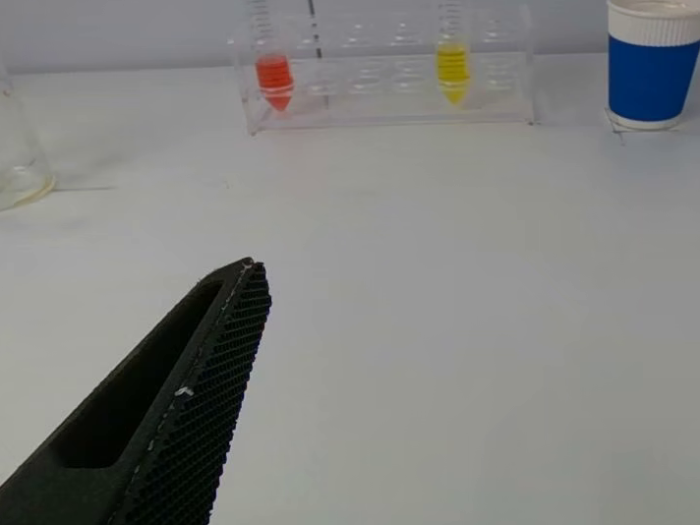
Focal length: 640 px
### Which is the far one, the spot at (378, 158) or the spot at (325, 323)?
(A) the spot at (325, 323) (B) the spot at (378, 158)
B

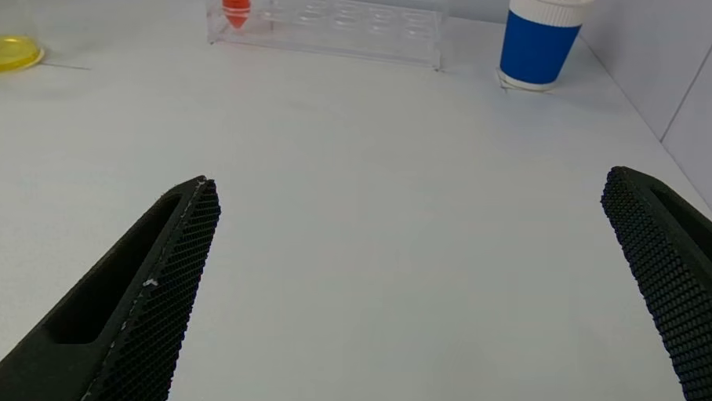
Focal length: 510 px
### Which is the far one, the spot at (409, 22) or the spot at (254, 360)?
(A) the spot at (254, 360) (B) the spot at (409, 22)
B

